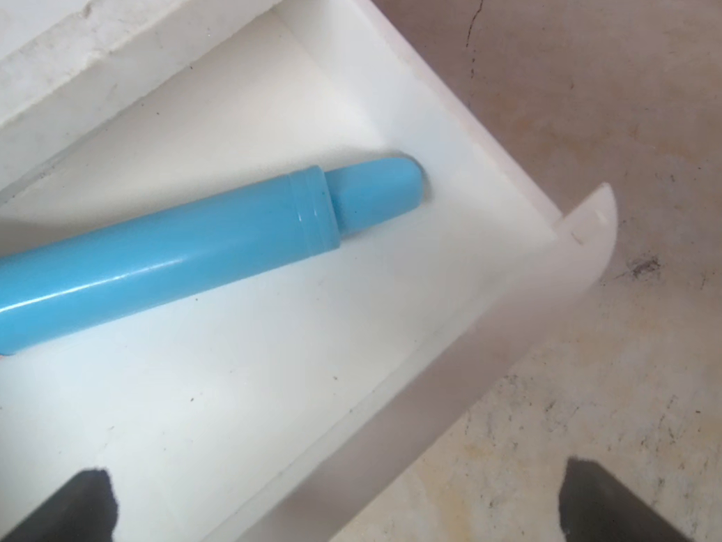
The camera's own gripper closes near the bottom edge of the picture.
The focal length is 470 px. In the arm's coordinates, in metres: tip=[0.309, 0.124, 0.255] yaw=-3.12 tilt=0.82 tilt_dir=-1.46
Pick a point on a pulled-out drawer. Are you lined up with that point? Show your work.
Pulled-out drawer: at (382, 445)
Where the gripper would land if it went straight down: (345, 489)
Error right in the picture ≈ 0.010 m
Error up in the picture ≈ 0.010 m
Picture right, in the arm's axes = (cos(yaw), sin(yaw)) = (cos(-3.12), sin(-3.12)) = (-1.000, -0.022)
Picture up, in the arm's axes = (-sin(yaw), cos(yaw)) = (0.022, -1.000)
Move = error right * picture right + error up * picture up = 0.010 * (-1.000, -0.022) + 0.010 * (0.022, -1.000) = (-0.010, -0.010) m
Target = tip + move = (0.309, 0.124) + (-0.010, -0.010) = (0.299, 0.114) m
Length of the move = sqrt((-0.010)^2 + (-0.010)^2) = 0.014 m
Lined up (within 0.02 m)? 0.014 < 0.02, so yes
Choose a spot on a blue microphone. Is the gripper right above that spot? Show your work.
Blue microphone: at (93, 271)
Where the gripper would land if it went straight down: (345, 489)
Error right in the picture ≈ -0.092 m
Error up in the picture ≈ 0.062 m
Picture right, in the arm's axes = (cos(yaw), sin(yaw)) = (cos(-3.12), sin(-3.12)) = (-1.000, -0.022)
Picture up, in the arm's axes = (-sin(yaw), cos(yaw)) = (0.022, -1.000)
Move = error right * picture right + error up * picture up = -0.092 * (-1.000, -0.022) + 0.062 * (0.022, -1.000) = (0.093, -0.060) m
Target = tip + move = (0.309, 0.124) + (0.093, -0.060) = (0.402, 0.064) m
Length of the move = sqrt(0.093^2 + (-0.060)^2) = 0.111 m
Lined up (within 0.02 m)? 0.111 >= 0.02, so no
